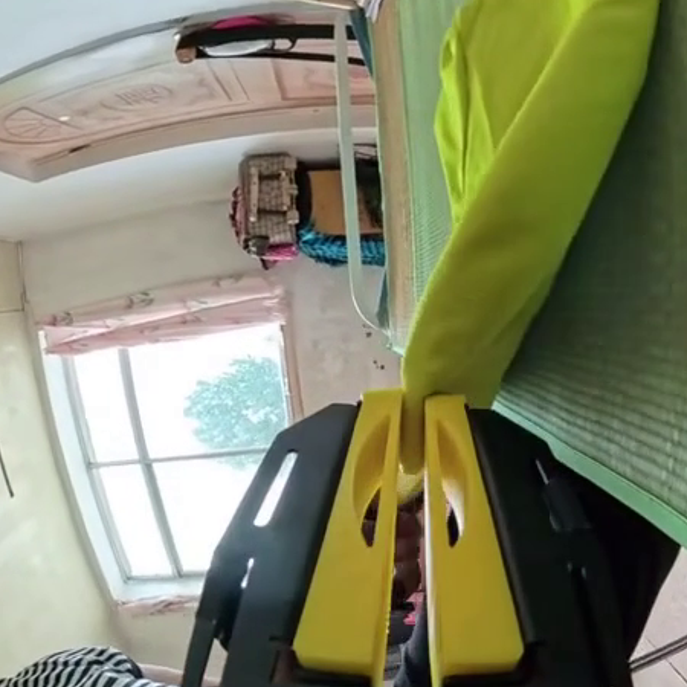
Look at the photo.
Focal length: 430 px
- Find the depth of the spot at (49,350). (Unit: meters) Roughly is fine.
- About 3.11 meters.
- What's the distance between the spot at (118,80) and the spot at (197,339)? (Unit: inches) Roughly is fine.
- About 88 inches.
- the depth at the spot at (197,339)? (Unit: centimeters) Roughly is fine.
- About 334 centimeters.
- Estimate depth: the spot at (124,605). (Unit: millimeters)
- About 3551 millimeters.
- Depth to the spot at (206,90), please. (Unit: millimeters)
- About 1623 millimeters.
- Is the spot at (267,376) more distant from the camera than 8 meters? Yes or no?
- No.
